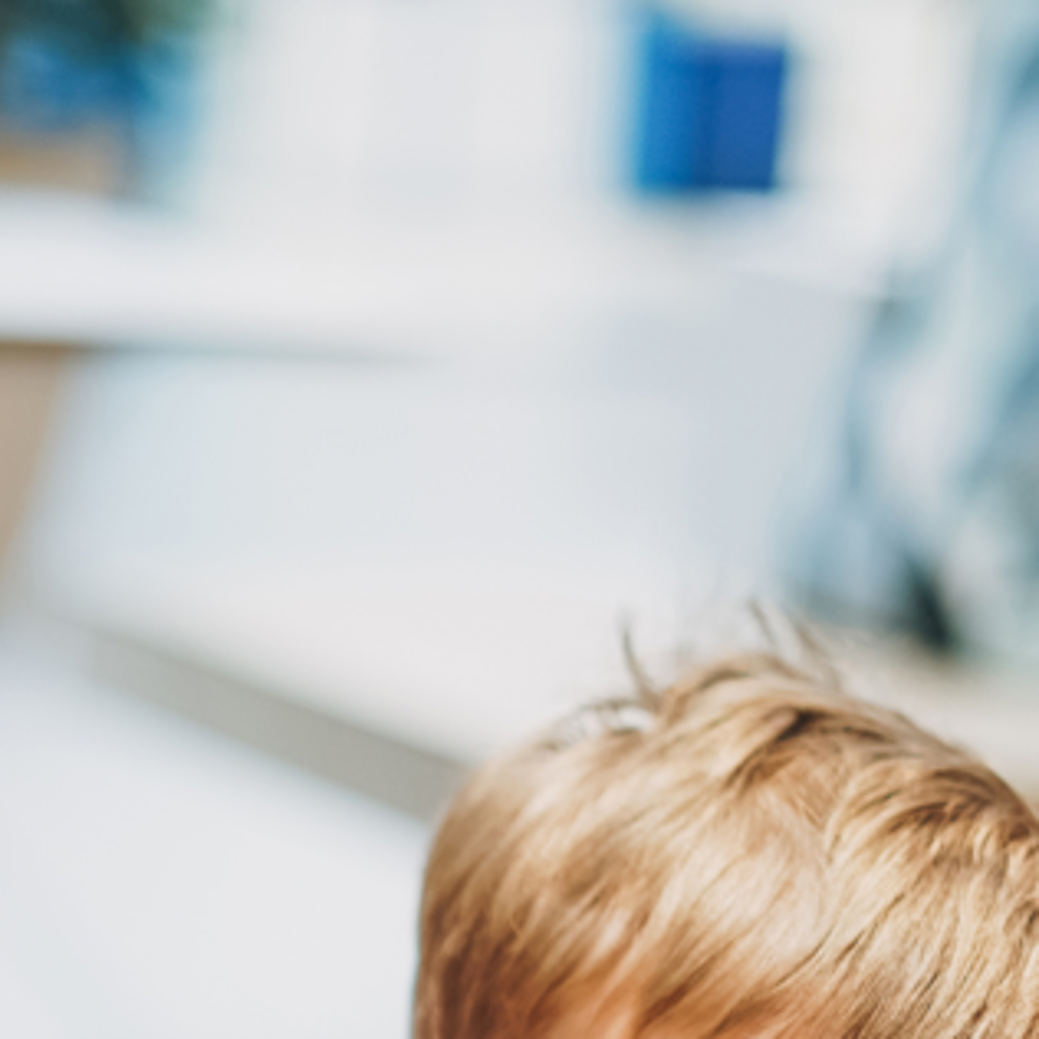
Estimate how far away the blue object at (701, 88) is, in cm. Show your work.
Opposite edges: (668, 10), (668, 193)
Real size ~ 18.9 cm
Apparent size = 193 - 10 = 183 px
Focal length ~ 6570 px
Distance from the camera = focal length * real size / apparent size = 6570 * 18.9 / 183 = 678.5 cm
